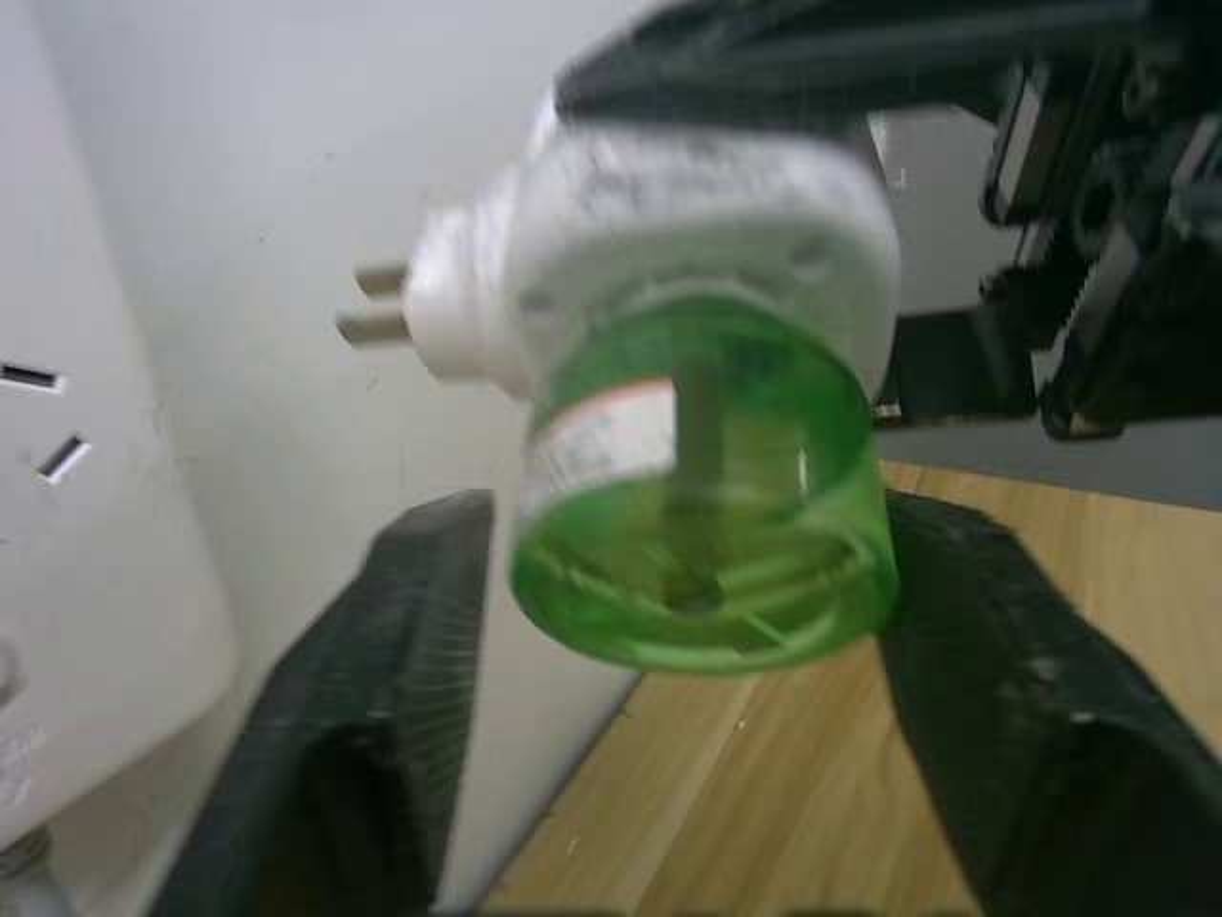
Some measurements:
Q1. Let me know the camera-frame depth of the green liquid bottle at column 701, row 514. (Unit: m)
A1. 0.073 meters

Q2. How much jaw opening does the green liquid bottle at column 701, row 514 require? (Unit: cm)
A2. 3.8 centimeters

